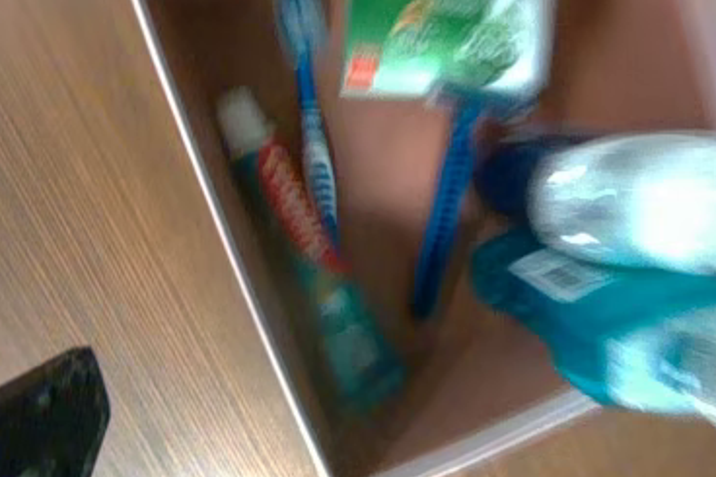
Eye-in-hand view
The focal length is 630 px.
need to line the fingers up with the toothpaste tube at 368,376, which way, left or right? left
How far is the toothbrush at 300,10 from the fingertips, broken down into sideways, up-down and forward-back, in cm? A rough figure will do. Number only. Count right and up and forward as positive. (-5, 2, 19)
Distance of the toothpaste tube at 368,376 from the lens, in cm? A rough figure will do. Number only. 28
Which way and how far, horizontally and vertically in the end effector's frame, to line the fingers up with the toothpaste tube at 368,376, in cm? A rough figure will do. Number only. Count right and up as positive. (-2, -13)
